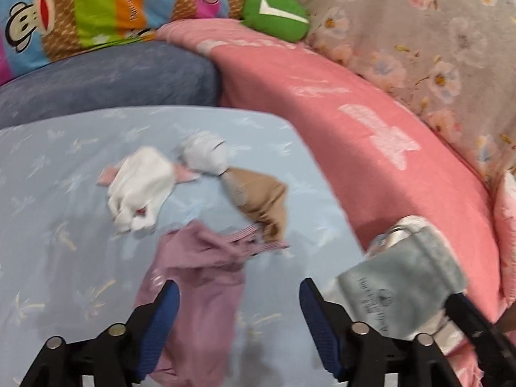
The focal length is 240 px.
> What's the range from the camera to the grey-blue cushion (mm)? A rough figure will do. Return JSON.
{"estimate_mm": 509}
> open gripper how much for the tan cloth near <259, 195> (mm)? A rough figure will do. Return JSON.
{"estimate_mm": 61}
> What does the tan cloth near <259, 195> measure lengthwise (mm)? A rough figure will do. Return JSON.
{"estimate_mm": 90}
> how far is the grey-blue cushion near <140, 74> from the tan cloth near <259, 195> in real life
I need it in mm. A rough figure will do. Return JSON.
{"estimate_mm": 530}
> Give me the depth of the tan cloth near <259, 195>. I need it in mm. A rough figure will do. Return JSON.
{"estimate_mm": 276}
